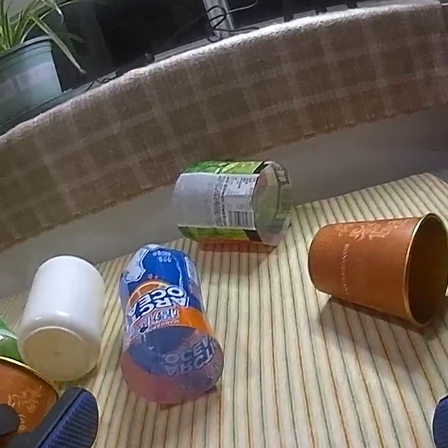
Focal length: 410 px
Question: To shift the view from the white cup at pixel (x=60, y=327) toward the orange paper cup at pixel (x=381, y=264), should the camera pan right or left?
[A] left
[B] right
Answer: [B]

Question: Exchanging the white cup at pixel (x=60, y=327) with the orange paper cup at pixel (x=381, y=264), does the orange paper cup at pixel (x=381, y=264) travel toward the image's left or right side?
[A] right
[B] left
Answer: [B]

